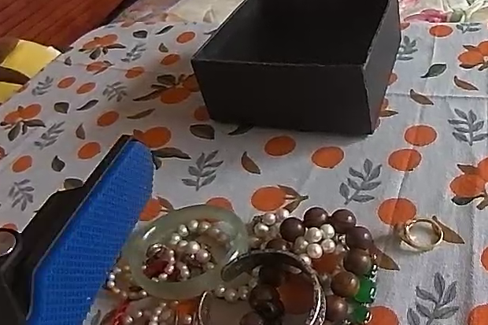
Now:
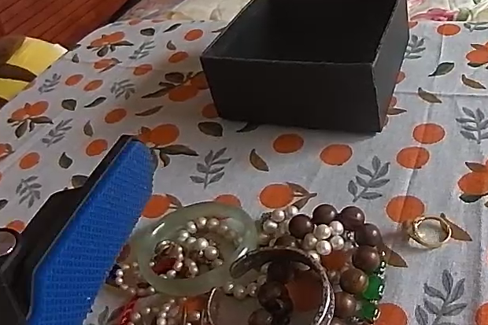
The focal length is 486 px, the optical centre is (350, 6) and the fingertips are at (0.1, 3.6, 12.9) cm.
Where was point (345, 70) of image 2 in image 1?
[337, 72]
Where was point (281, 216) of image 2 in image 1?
[272, 218]
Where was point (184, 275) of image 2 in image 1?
[176, 279]
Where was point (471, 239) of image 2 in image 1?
[463, 242]
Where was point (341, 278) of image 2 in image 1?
[333, 281]
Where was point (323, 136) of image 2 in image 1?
[314, 138]
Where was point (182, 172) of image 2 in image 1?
[174, 175]
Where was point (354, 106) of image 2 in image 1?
[346, 108]
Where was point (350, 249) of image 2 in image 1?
[341, 251]
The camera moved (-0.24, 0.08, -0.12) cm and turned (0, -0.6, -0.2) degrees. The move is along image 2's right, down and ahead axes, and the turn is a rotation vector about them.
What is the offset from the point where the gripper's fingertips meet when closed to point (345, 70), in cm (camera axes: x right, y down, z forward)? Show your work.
Match in image 1: (337, 72)
Lens distortion: small
With the camera's turn undone = (337, 72) rotated by (0, 0.6, 0.2) degrees = (342, 72)
Parallax in x = 342 − 345 = -3 px, too small to triangulate
Depth by eye ≈ 29.9 cm
Right of the camera = (x − centre x) × depth ÷ focal length = (345 − 350) × 29.9 ÷ 486 = -0.3 cm
Down from the camera = (y − centre y) × depth ÷ focal length = (70 − 6) × 29.9 ÷ 486 = 3.9 cm
From the fingertips = (right, down, depth) − fingertips = (-0.3, 3.9, 29.9) − (0.1, 3.6, 12.9) = (-0.4, 0.3, 17.0) cm
Between the fingers? no
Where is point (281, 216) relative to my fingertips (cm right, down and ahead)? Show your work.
Match in image 1: (272, 218)
Lens distortion: too large to triangulate
Depth by eye ≈ 24.7 cm
Right of the camera ≈ -3.8 cm
Down from the camera ≈ 11.5 cm
From the fingertips = (right, down, depth) − fingertips = (-3.8, 11.5, 24.7) − (0.1, 3.6, 12.9) = (-3.9, 7.9, 11.8) cm
Between the fingers? no
